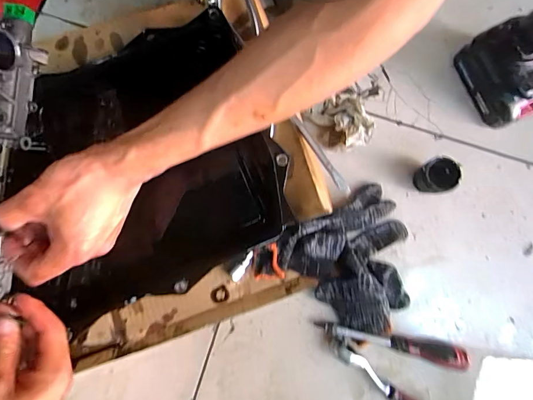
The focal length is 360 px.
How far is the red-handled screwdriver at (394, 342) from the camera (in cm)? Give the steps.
Edge pixels: (313, 320), (469, 366)
Real size across the line of sight ~ 17.6 cm
Size in pixels = sqrt((469 - 313)**2 + (366 - 320)**2) = 163 px
Distance from the camera = focal length * real size / size in pixels = 360 * 17.6 / 163 = 38.9 cm
